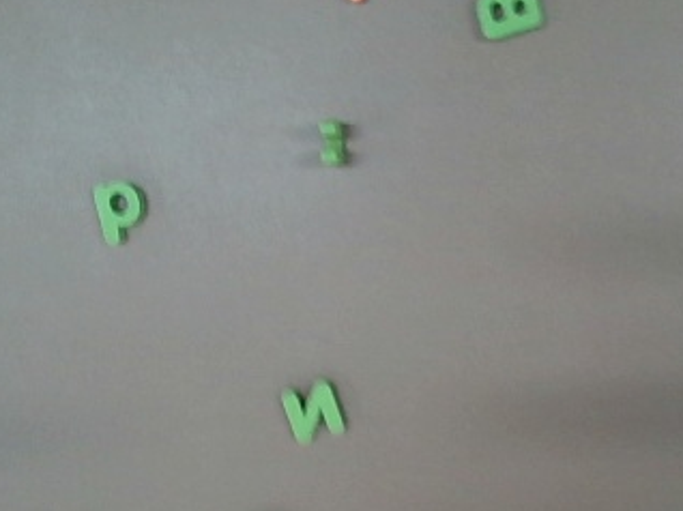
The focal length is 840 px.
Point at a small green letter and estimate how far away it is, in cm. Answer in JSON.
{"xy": [119, 202], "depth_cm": 46.8}
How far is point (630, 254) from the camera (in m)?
0.47
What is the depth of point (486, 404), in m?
0.50
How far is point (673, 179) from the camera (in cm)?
46.5
